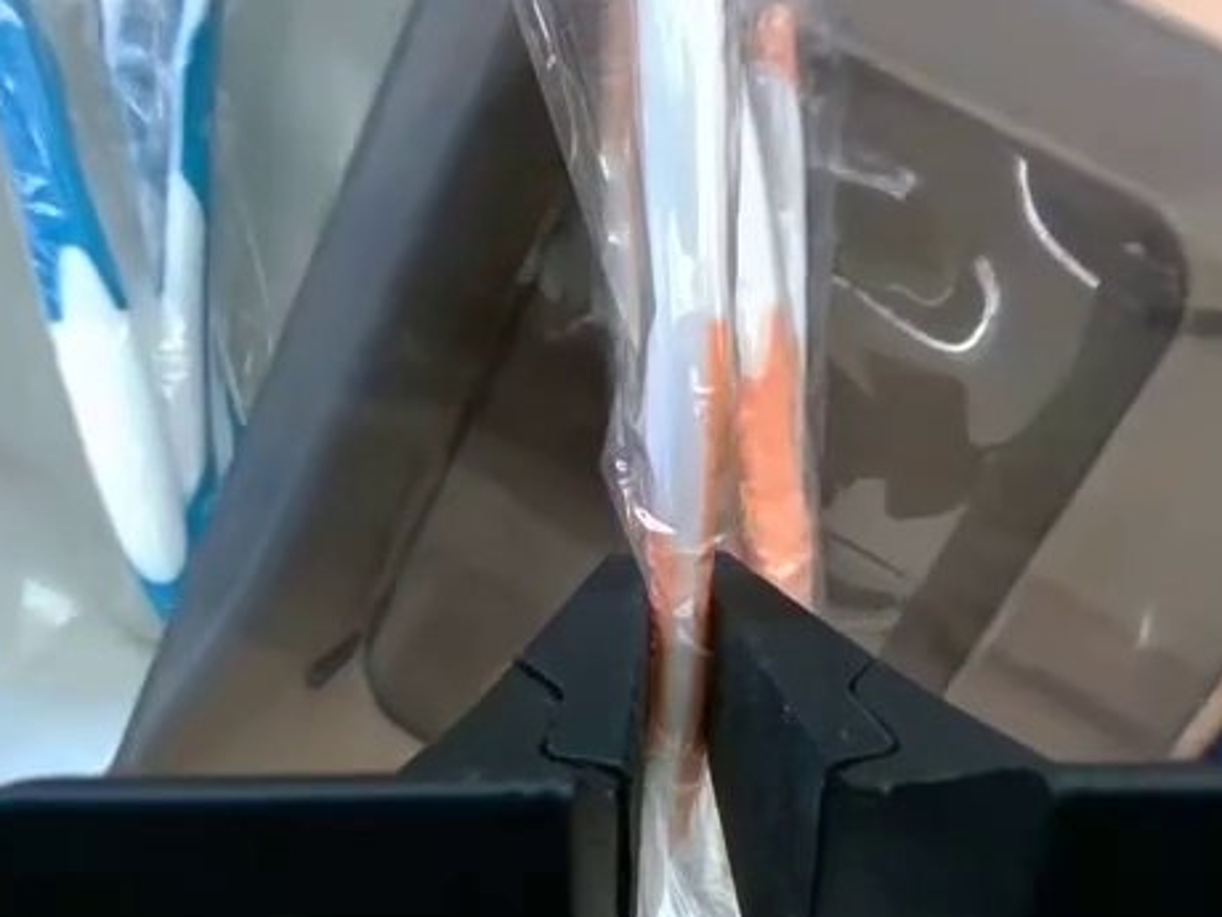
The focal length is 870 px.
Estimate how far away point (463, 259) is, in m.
0.18
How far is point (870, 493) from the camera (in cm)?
18.0
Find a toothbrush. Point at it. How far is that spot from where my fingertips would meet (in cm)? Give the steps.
Where the fingertips would meet: at (689, 598), depth ~ 10.9 cm
Toothbrush: at (86, 309), depth ~ 14.9 cm
Forward = object depth - fingertip depth = 14.9 - 10.9 = 4.0 cm
Right of the fingertips ~ -10.0 cm
Down from the fingertips ~ -4.3 cm
Total distance = sqrt(forward**2 + right**2 + down**2) = sqrt(4.0**2 + (-10.0)**2 + (-4.3)**2) = 11.6 cm
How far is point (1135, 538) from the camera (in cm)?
17.6
